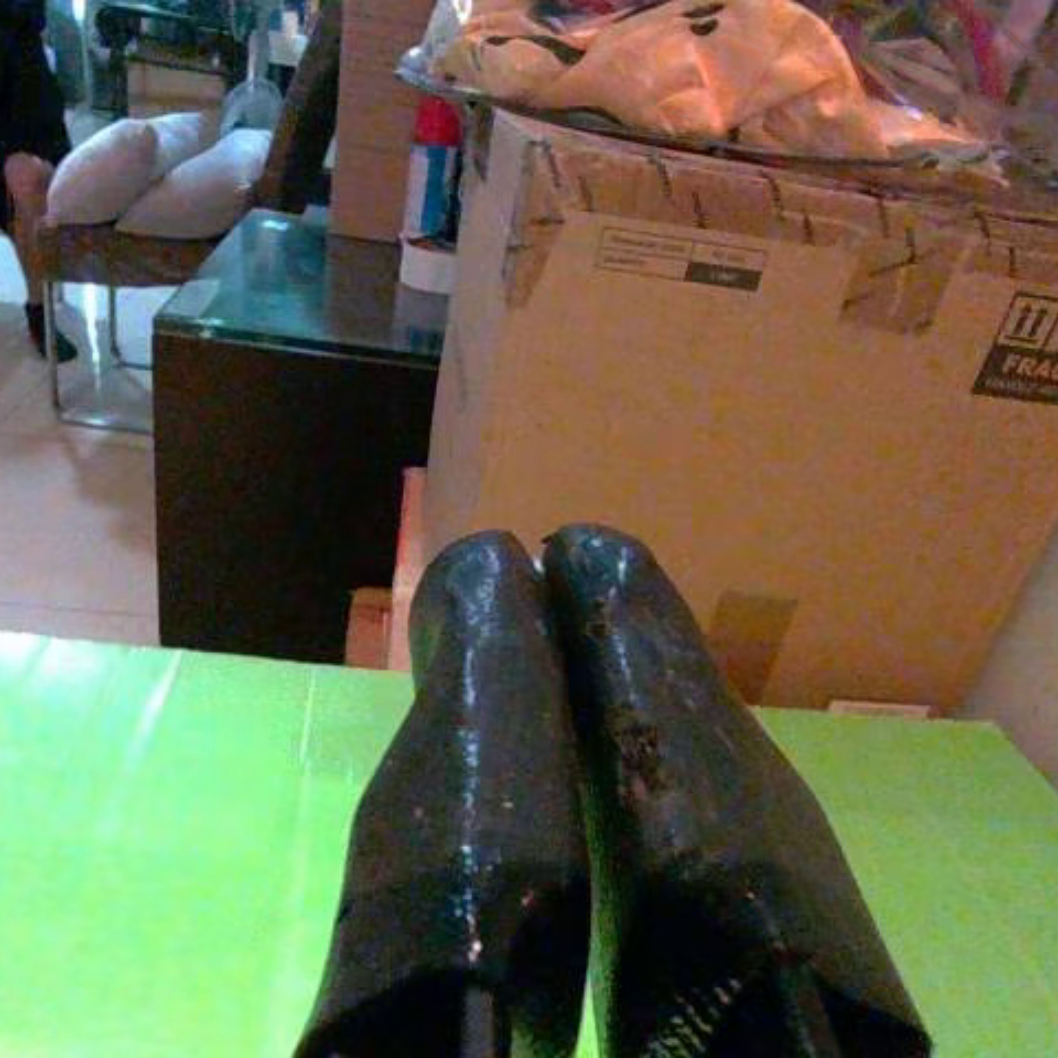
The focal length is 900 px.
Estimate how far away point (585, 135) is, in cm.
41.0
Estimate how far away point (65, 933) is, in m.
0.290
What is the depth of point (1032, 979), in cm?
34.5
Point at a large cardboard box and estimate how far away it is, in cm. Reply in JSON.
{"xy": [840, 395], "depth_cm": 41.6}
